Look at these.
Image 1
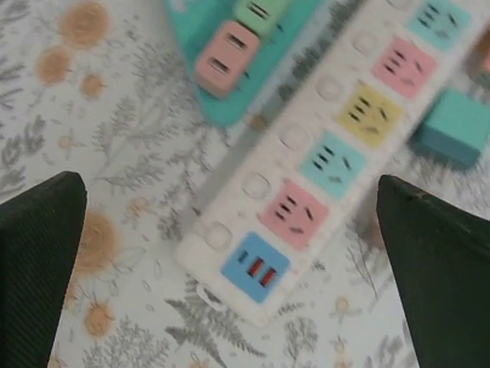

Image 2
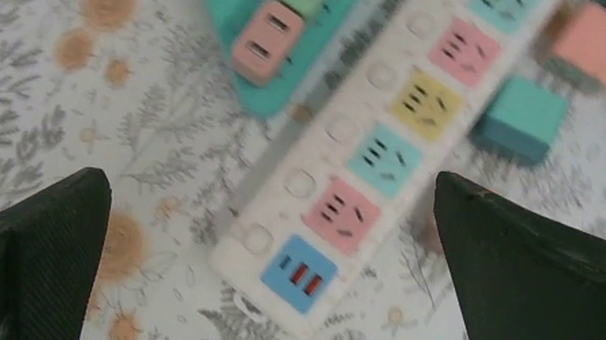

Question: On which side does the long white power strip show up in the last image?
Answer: right

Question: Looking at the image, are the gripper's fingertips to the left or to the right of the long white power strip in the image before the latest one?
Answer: left

